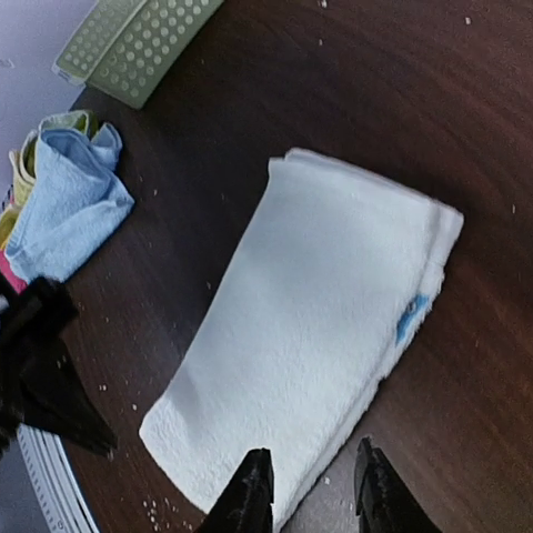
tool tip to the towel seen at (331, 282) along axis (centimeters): 13.2
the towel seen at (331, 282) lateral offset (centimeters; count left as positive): -1.1
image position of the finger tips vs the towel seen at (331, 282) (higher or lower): lower
